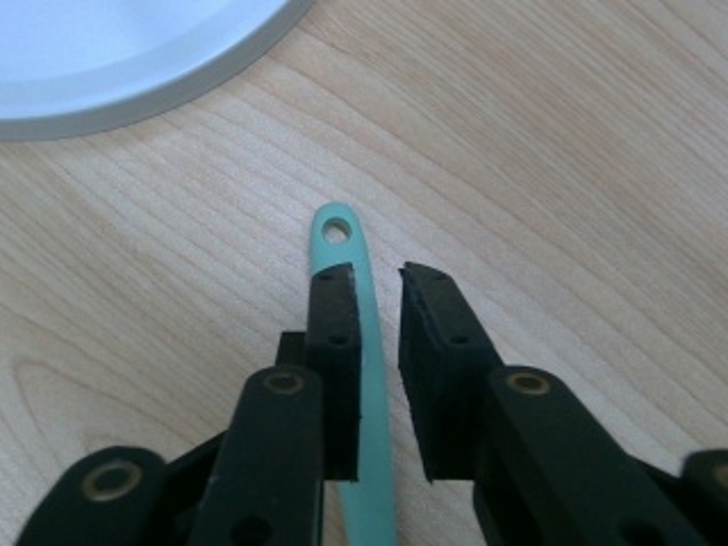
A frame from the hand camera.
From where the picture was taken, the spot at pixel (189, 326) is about 0.133 meters away.
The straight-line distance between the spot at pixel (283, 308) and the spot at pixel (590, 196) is 0.097 meters.
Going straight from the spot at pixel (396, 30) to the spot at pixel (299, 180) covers 0.059 meters.
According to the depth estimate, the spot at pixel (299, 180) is 0.144 meters from the camera.
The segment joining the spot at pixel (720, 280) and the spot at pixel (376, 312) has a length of 0.102 meters.
